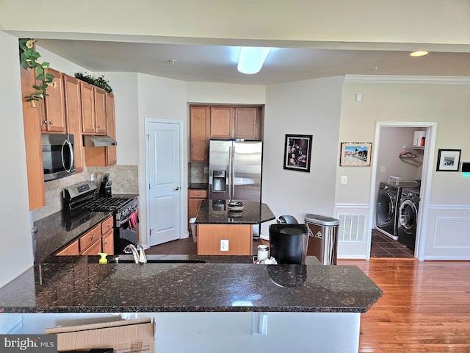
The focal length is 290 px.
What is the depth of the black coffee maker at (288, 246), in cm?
157.9
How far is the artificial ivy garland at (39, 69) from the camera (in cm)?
152.8
